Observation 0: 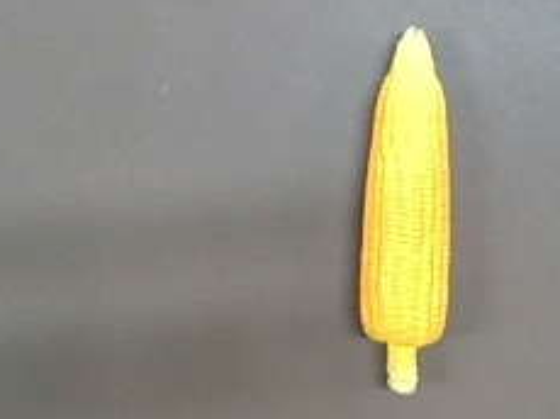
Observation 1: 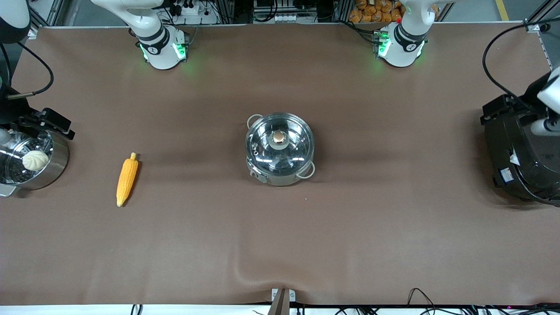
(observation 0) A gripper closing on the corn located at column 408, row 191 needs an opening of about 1.9 in.
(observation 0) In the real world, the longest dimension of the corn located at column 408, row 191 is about 8.3 in.
